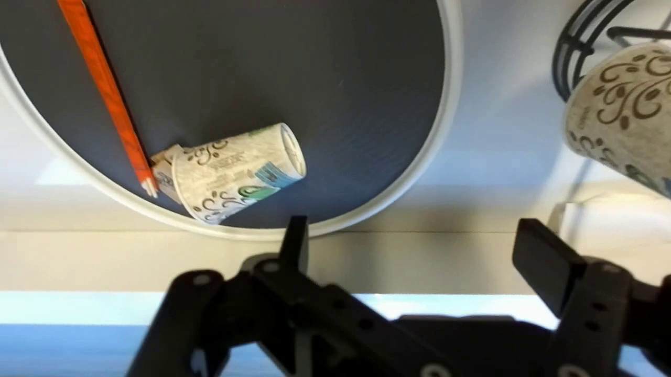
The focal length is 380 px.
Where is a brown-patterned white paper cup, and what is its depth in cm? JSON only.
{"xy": [618, 106], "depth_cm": 23.4}
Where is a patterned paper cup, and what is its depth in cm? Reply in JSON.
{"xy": [234, 170], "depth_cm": 36.9}
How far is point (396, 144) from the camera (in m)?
0.425
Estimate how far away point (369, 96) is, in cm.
38.5
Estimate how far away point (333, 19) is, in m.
0.333
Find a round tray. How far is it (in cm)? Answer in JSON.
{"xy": [341, 68], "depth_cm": 36.5}
